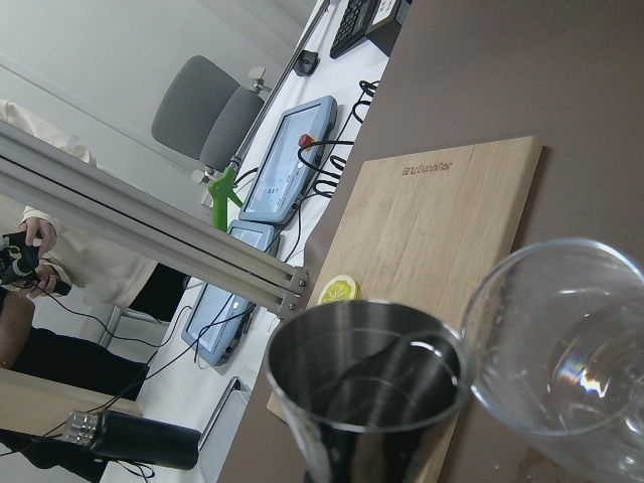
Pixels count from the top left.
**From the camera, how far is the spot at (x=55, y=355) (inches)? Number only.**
55.4

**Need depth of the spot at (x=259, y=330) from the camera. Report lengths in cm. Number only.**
87.1

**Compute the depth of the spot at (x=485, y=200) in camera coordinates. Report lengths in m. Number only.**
0.424

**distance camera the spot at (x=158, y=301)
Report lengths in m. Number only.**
1.523

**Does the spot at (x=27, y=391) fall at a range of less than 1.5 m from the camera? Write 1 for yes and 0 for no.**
1

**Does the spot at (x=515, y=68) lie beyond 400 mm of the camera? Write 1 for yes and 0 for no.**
1

